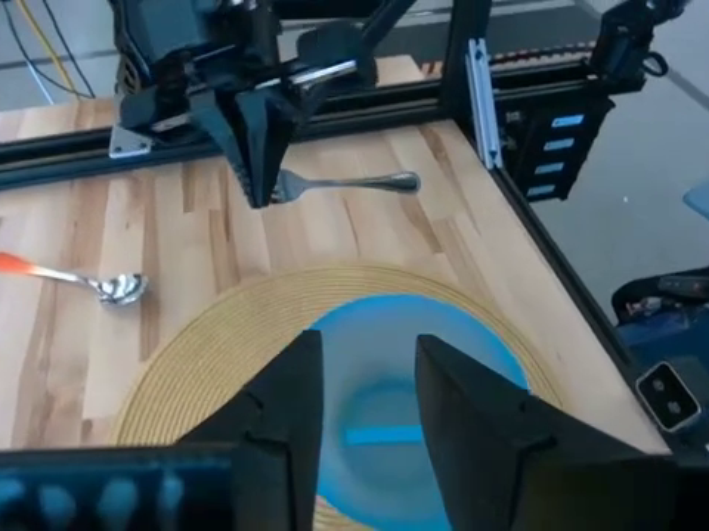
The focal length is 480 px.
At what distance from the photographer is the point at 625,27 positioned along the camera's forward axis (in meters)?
0.620

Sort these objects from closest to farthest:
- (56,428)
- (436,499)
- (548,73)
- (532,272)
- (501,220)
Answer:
1. (436,499)
2. (56,428)
3. (532,272)
4. (501,220)
5. (548,73)

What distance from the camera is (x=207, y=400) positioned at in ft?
1.277

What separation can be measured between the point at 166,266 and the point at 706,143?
2.192m

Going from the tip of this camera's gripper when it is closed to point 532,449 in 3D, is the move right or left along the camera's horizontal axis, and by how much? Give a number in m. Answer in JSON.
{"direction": "right", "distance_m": 0.018}

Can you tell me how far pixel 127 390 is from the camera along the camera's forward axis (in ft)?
1.295

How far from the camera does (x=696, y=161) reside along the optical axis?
186.0 centimetres

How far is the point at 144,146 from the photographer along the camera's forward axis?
0.577m

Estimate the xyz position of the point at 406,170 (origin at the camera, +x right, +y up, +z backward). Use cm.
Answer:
(6.2, 11.5, -58.1)

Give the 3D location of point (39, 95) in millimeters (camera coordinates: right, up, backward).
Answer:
(-1465, 792, -2134)

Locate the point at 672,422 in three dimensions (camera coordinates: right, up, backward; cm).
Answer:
(23.5, -11.7, -36.2)

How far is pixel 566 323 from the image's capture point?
1.460ft

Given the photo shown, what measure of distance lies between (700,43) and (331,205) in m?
2.756

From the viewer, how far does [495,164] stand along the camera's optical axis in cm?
58.5

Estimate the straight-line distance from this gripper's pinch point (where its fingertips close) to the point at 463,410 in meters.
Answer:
0.035

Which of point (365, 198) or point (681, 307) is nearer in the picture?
point (365, 198)

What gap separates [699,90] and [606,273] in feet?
4.166

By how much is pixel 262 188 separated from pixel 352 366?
0.162 meters

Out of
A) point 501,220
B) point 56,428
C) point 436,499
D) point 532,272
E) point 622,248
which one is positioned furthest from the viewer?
point 622,248

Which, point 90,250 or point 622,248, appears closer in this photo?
point 90,250

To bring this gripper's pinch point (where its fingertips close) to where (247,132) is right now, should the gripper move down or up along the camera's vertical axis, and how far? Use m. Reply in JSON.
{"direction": "up", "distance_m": 0.114}

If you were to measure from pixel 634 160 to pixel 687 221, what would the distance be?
0.331m

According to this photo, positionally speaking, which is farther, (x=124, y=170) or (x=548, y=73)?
(x=548, y=73)

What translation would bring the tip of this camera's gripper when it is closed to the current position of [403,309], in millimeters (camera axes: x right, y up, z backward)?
(34, -14, -269)

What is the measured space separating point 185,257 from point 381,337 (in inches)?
9.16

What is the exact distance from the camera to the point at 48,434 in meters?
0.370

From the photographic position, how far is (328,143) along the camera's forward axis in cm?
61.3
